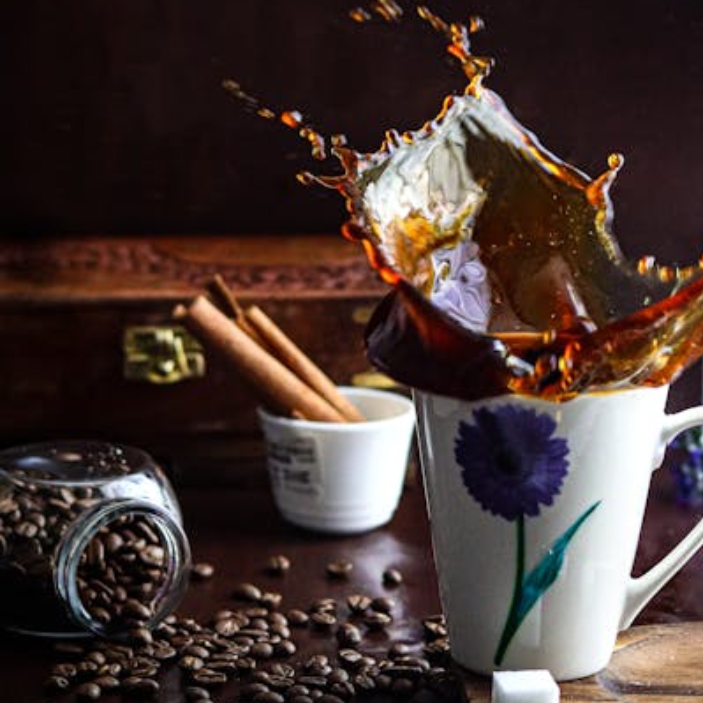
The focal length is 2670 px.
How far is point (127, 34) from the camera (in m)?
1.341
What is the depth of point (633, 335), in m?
0.893
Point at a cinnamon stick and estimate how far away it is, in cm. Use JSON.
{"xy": [254, 363], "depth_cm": 112.3}
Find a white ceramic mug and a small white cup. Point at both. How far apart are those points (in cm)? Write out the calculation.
White ceramic mug: at (554, 518), depth ≈ 90.3 cm
Small white cup: at (340, 464), depth ≈ 111.6 cm
Offset in the image plane ≈ 8.0 cm
Depth offset = 111.6 - 90.3 = 21.3 cm
Total distance = √(offset in the image plane² + depth offset²) = √(8.0² + 21.3²) = 22.8 cm
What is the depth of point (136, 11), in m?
1.338
